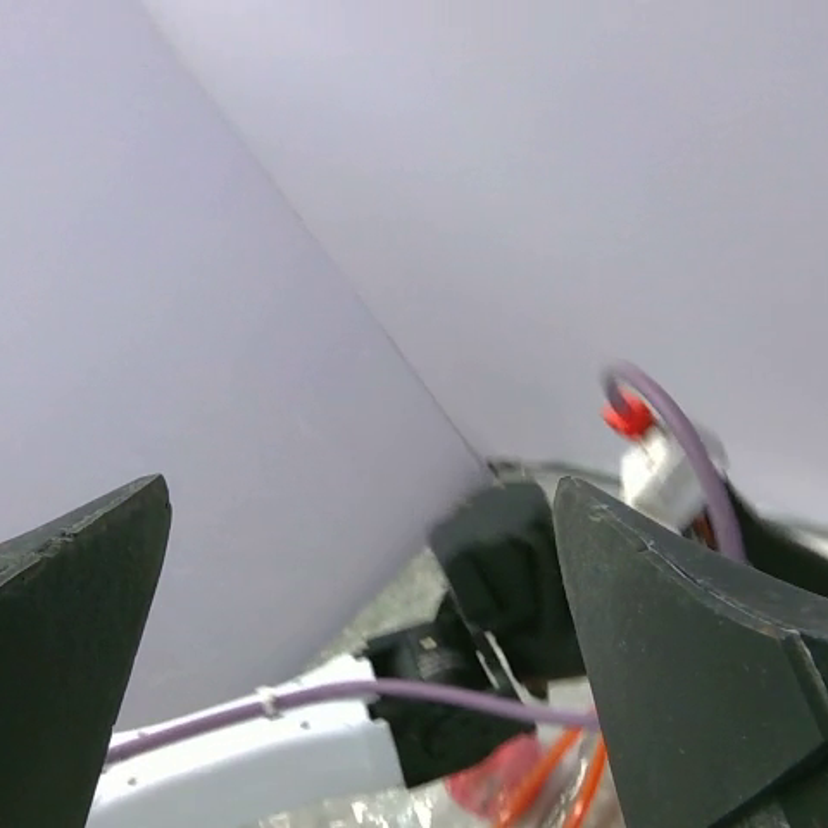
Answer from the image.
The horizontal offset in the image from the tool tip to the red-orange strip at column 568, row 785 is fourteen centimetres to the right.
